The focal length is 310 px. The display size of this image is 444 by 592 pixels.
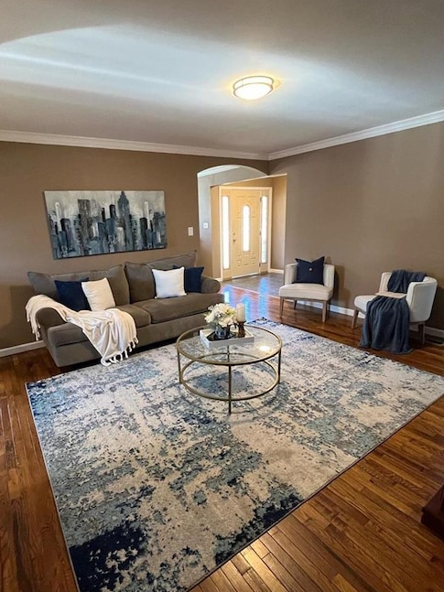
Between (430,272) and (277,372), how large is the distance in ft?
8.17

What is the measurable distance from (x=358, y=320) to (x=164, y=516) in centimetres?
382

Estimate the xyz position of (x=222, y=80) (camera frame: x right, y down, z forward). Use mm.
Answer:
(-9, -1557, 2360)

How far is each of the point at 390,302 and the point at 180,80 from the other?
2968mm

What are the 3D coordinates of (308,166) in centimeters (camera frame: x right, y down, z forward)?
(131, -197, 504)

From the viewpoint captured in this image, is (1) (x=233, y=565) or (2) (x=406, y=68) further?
(2) (x=406, y=68)

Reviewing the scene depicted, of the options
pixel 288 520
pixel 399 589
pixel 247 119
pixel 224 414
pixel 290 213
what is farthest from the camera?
pixel 290 213

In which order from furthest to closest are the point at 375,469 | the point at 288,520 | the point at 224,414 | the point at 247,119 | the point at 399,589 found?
the point at 247,119 → the point at 224,414 → the point at 375,469 → the point at 288,520 → the point at 399,589

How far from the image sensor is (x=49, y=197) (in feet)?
11.9

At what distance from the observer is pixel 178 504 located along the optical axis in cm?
162

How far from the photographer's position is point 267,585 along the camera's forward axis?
1269mm

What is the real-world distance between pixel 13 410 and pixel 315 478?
243 cm

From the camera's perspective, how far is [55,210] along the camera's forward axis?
12.1ft

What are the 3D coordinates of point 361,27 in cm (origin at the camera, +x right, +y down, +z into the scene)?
(74, -144, 182)

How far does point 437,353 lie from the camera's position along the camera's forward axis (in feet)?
11.5

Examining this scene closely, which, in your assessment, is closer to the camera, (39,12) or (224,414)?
(39,12)

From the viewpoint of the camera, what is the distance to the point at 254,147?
4985mm

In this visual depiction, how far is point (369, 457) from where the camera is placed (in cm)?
198

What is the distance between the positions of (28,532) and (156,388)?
1.40m

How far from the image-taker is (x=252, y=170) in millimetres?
5855

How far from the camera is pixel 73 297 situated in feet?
11.2

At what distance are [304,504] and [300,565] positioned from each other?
320mm

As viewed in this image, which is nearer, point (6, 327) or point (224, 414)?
point (224, 414)
